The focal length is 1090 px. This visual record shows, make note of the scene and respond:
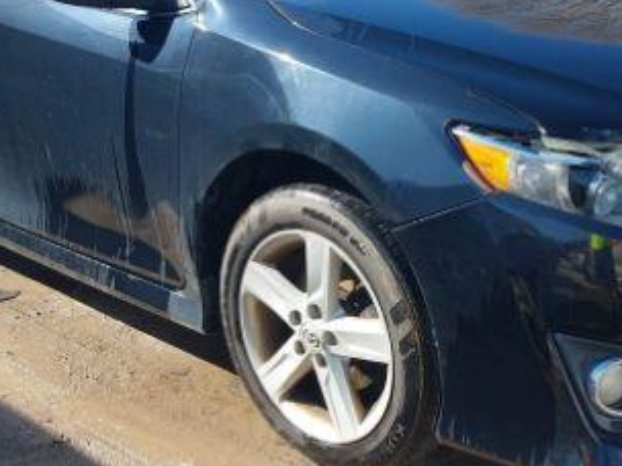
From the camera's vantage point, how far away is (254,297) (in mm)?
2872

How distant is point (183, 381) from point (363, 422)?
89cm

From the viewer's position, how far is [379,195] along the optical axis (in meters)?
2.44

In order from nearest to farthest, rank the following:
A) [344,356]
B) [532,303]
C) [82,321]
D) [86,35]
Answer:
[532,303] < [344,356] < [86,35] < [82,321]

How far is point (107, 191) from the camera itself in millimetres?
3249

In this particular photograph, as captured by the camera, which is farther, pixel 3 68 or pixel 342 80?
pixel 3 68

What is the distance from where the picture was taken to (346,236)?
8.36 feet

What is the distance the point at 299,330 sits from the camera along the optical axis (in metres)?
2.78

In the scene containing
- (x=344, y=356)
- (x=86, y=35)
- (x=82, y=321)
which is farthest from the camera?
(x=82, y=321)

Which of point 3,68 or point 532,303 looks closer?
point 532,303

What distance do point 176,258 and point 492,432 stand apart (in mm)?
1117

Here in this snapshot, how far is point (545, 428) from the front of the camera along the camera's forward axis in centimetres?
227

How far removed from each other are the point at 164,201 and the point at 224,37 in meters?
0.51

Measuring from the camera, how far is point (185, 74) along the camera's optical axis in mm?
2901

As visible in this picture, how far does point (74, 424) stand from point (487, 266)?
57.0 inches

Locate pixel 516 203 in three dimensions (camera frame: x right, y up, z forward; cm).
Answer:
(43, 6, 223)

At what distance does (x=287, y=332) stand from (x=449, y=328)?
663 millimetres

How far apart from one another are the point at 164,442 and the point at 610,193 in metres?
1.47

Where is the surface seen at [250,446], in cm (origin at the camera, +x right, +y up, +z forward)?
(-16, -57, 301)

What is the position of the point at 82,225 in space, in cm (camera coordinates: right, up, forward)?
(-69, 3, 340)

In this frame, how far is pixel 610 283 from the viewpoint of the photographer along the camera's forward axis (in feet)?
7.10

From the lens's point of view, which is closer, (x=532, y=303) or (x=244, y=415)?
(x=532, y=303)

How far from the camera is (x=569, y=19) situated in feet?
9.08
